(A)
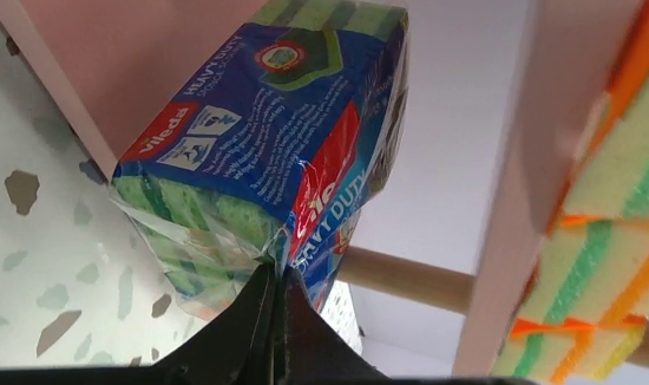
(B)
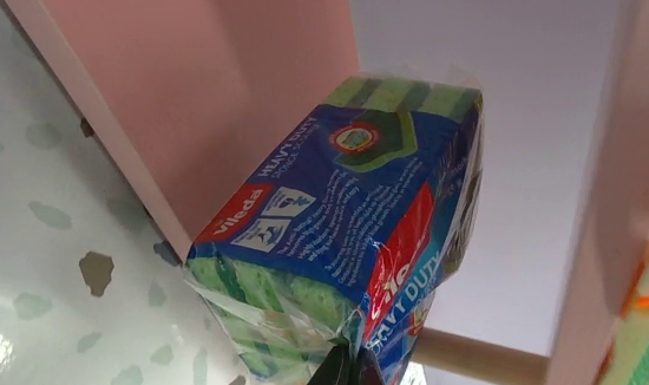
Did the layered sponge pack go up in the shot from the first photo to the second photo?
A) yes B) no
B

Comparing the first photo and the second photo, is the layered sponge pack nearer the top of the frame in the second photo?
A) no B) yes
A

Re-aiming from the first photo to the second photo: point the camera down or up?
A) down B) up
B

